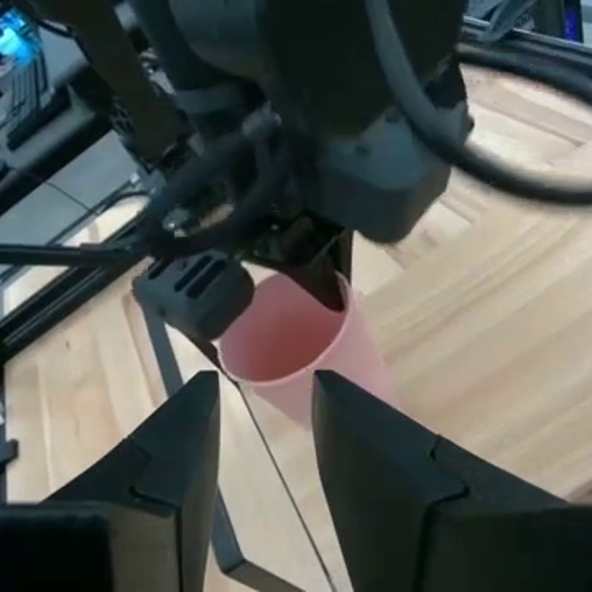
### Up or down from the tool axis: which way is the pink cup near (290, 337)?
It's down.

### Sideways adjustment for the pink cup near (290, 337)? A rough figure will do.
My estimate is 1 in to the right.

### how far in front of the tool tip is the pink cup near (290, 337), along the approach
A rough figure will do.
Roughly 8 in ahead of the tips.

